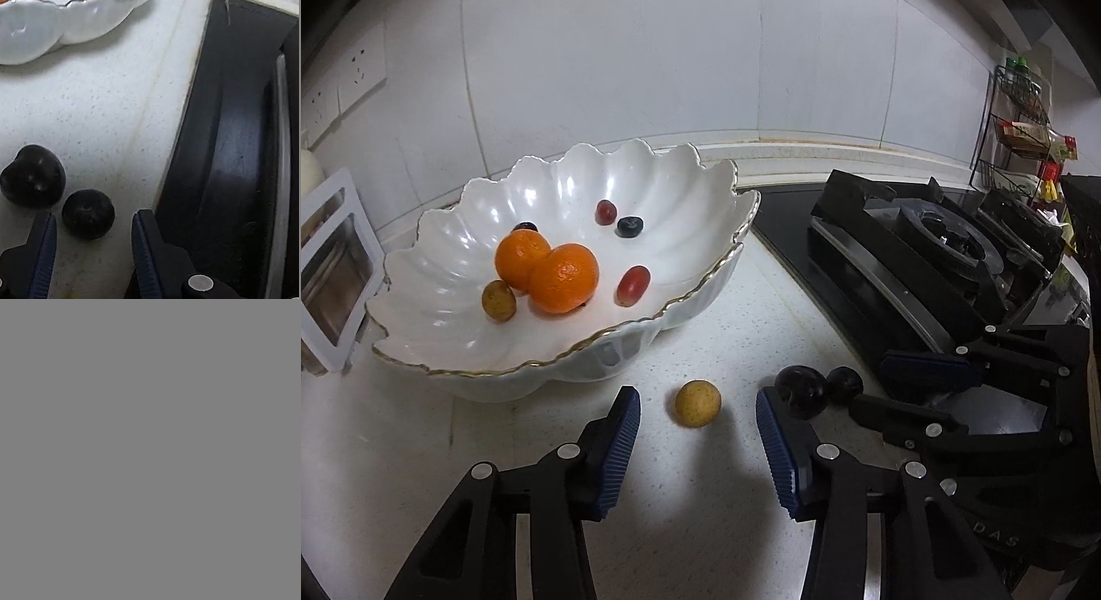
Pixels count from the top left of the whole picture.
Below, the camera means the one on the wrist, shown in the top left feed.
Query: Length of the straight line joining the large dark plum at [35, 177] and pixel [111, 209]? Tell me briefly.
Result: About 3.5cm.
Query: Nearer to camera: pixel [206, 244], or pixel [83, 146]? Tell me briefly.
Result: Should be pixel [206, 244].
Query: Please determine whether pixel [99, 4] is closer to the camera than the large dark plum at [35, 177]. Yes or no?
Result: No
